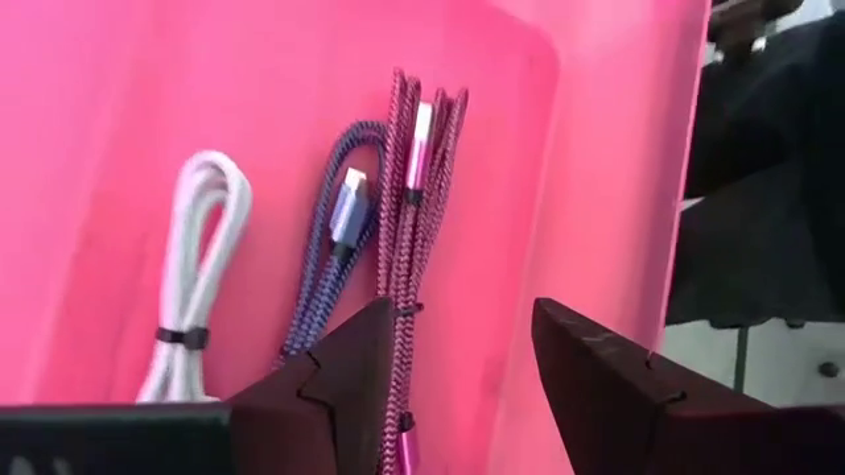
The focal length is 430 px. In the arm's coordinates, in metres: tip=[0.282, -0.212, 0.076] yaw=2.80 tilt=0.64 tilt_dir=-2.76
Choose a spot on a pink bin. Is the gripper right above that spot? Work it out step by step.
Pink bin: pixel (145, 81)
Going straight down, the gripper lands at: (367, 298)
Error right in the picture ~ -0.077 m
Error up in the picture ~ 0.072 m
Picture right, in the arm's axes = (cos(yaw), sin(yaw)) = (cos(2.80), sin(2.80)) = (-0.942, 0.335)
Picture up, in the arm's axes = (-sin(yaw), cos(yaw)) = (-0.335, -0.942)
Move = error right * picture right + error up * picture up = -0.077 * (-0.942, 0.335) + 0.072 * (-0.335, -0.942) = (0.048, -0.094) m
New position = tip + move = (0.282, -0.212) + (0.048, -0.094) = (0.330, -0.306) m
Length of the move = sqrt(0.048**2 + (-0.094)**2) = 0.106 m
Lined up (within 0.02 m)? 0.106 >= 0.02, so no
